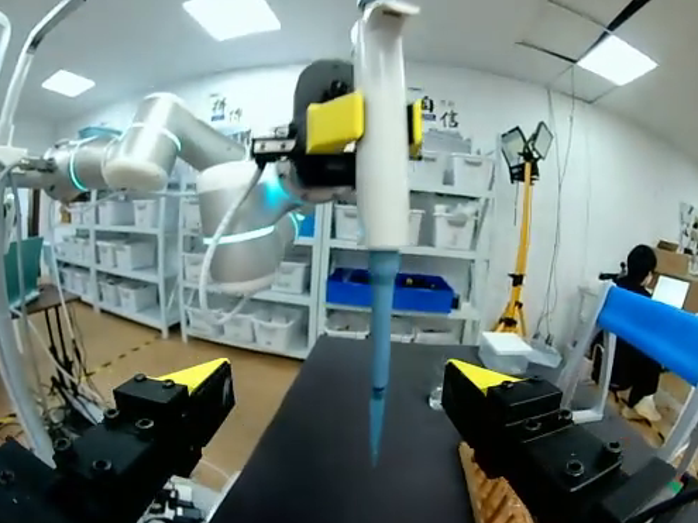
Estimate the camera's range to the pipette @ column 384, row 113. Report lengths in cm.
12 cm.
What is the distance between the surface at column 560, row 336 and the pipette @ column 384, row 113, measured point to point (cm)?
311 cm.
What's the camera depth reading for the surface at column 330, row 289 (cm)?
197 cm.
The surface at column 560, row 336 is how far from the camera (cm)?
231 cm.
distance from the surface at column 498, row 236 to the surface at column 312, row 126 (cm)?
253 cm.
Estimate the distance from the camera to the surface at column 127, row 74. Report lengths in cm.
207 cm.
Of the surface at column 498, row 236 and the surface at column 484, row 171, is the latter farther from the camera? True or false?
False.
